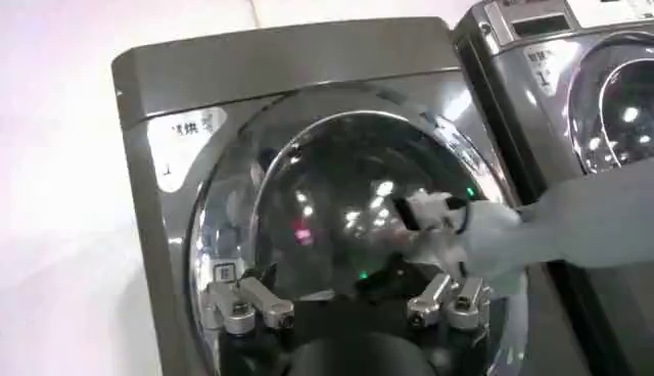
the depth at the door at x=337, y=193, in millimetres? Leave out the unit. Answer "can't see it" if you can't see it.
=> 575
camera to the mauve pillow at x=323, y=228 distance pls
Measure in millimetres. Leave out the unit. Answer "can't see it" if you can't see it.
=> can't see it
Depth reading at pixel x=568, y=71, in millimetres? Leave out the unit.
=> 752
What's the range from the camera to pixel x=602, y=338, in millimetres? Leave out the unit.
=> 634
